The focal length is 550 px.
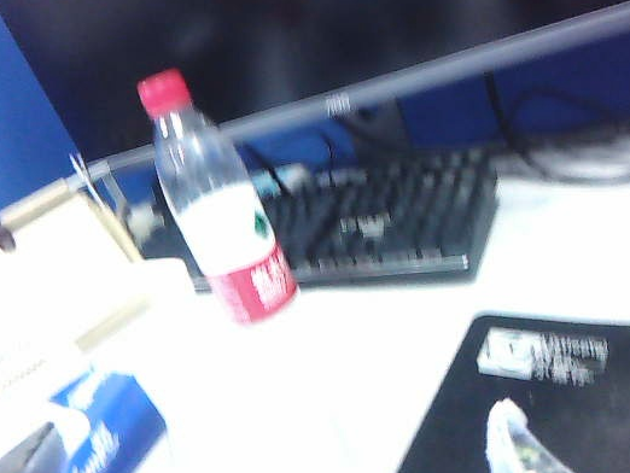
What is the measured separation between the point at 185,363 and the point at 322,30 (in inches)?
12.42

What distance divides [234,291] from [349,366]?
10.2 cm

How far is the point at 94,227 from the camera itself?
1.904 ft

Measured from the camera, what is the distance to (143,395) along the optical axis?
0.400m

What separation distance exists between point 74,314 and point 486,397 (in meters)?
0.414

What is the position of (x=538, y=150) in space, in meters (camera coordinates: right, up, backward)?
(0.240, 0.093, -0.582)

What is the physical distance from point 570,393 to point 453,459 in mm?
77

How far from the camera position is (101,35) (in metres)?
0.538

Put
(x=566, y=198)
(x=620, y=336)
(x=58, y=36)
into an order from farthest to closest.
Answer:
(x=58, y=36) → (x=566, y=198) → (x=620, y=336)

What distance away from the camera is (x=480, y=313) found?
40.1 centimetres

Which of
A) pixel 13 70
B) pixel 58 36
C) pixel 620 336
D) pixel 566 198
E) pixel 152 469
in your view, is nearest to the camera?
pixel 620 336

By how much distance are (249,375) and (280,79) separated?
26.8 cm

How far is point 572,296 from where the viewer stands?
381 mm

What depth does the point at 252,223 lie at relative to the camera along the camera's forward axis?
405 millimetres

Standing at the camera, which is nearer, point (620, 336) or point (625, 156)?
point (620, 336)

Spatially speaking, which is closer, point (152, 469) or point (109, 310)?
point (152, 469)

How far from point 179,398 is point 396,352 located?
0.181m

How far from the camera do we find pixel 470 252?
1.363 feet

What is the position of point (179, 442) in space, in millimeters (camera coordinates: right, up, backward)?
(-98, -148, -405)

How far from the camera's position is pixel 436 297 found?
0.436 meters

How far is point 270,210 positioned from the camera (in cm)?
59.8

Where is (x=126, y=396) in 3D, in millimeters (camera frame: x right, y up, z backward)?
(-131, -110, -389)
